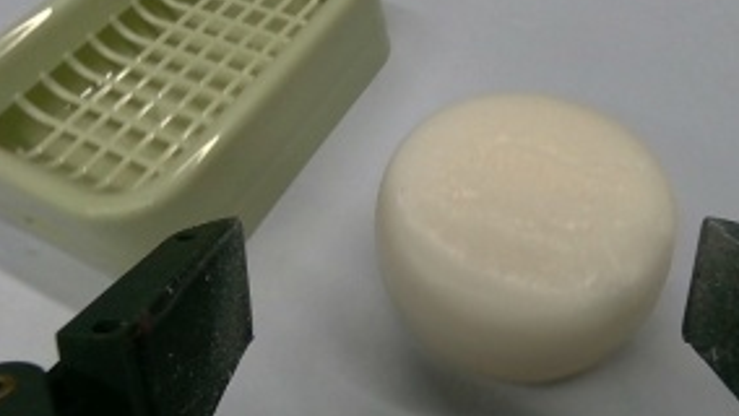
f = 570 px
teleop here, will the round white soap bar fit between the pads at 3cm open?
no

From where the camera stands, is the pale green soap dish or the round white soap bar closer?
the round white soap bar

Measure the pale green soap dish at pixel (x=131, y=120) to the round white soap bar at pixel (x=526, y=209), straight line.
around 11.6cm

